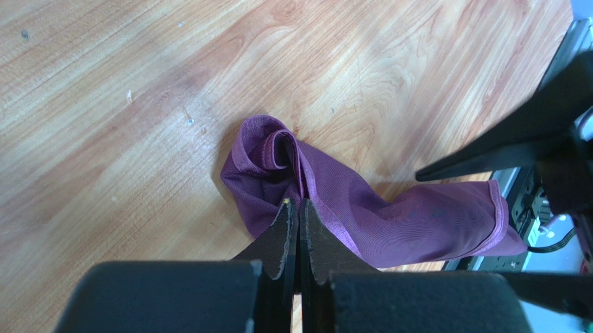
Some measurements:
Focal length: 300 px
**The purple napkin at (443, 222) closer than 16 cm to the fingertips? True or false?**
True.

